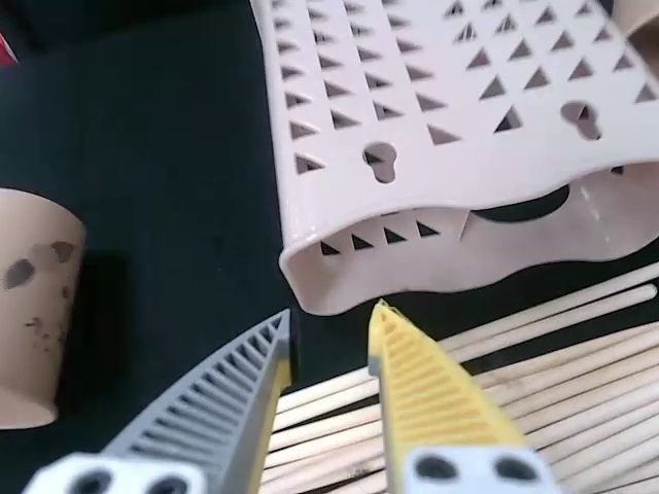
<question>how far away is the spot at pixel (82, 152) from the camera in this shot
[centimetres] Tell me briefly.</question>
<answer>The z-distance from the camera to the spot at pixel (82, 152) is 26.5 cm.</answer>
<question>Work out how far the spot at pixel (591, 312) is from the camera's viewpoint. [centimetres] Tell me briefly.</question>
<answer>From where the picture was taken, the spot at pixel (591, 312) is about 18.9 cm away.</answer>
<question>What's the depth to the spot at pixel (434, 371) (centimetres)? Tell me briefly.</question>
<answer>From the lens, the spot at pixel (434, 371) is about 10.3 cm away.</answer>
